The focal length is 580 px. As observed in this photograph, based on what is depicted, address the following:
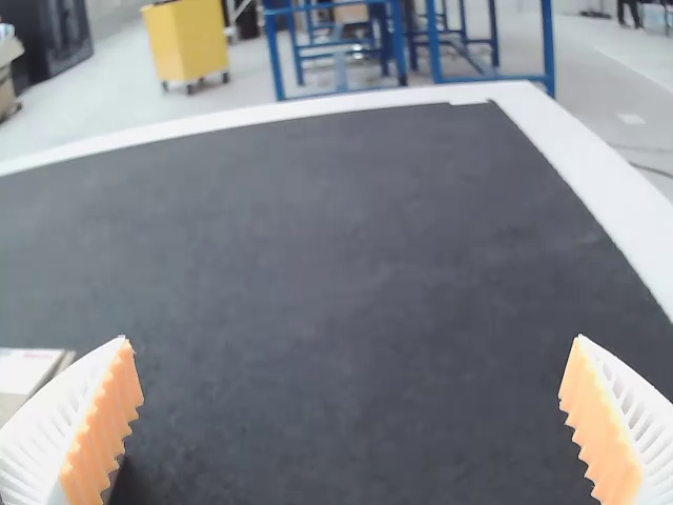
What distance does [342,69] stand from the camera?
3.85m

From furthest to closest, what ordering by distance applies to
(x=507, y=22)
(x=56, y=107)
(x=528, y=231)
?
1. (x=507, y=22)
2. (x=56, y=107)
3. (x=528, y=231)

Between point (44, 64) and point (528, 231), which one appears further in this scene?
point (44, 64)

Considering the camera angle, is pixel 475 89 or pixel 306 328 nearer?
pixel 306 328

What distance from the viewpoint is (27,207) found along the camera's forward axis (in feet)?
2.57

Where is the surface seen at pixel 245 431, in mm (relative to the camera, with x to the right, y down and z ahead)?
(-64, 107, 356)

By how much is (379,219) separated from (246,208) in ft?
0.53

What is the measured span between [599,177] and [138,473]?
0.59 meters

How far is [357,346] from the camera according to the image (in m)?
0.42

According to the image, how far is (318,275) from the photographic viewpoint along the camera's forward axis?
0.51 meters

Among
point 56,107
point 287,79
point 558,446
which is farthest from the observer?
point 56,107

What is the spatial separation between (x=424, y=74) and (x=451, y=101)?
3335mm

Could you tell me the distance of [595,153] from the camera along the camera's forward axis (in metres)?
0.70

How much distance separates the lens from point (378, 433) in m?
0.34

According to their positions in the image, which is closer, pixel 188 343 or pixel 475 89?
pixel 188 343

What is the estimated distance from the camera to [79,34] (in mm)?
6552

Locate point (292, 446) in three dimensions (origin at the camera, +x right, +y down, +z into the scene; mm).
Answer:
(-32, 112, 342)

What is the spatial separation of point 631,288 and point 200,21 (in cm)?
465.5

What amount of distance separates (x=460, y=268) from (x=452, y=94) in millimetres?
593

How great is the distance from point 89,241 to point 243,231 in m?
0.20

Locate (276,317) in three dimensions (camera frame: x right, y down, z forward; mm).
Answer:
(-55, 42, 463)

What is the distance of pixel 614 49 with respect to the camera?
16.107 feet

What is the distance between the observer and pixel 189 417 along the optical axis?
14.65 inches
